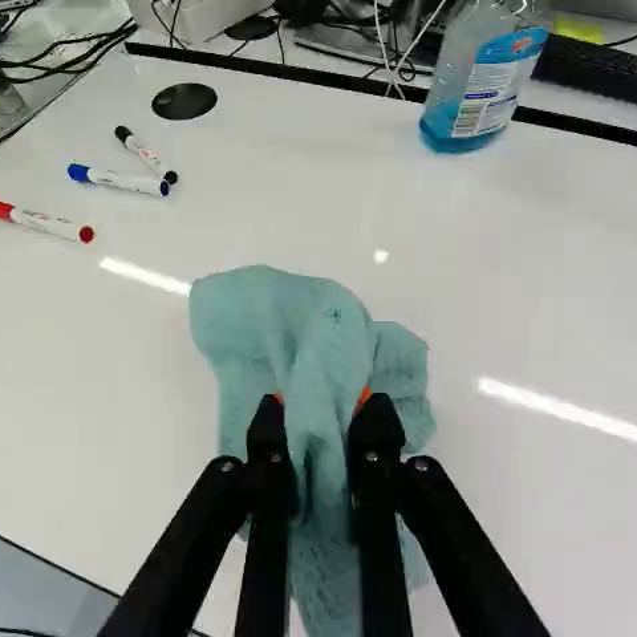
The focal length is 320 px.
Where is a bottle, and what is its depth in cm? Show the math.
Location: (487, 76)
Edges: (437, 62), (523, 87)
Size in pixels = sqrt((523 - 437)^2 + (87 - 62)^2) = 90 px
Physical size: about 9.7 cm
Depth = focal length * physical size / size in pixels = 320 * 9.7 / 90 = 34.5 cm
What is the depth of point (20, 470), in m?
0.230
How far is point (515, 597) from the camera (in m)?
0.081
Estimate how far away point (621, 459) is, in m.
0.233
